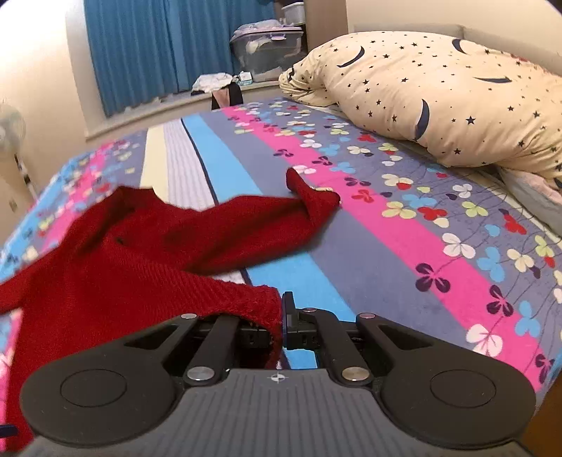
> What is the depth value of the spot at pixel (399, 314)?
0.301 m
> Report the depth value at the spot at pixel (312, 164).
0.685 m
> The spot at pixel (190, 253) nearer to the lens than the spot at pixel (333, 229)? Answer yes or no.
yes
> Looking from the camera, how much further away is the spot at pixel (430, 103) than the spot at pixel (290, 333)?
0.444 m
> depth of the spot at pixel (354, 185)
0.576 m
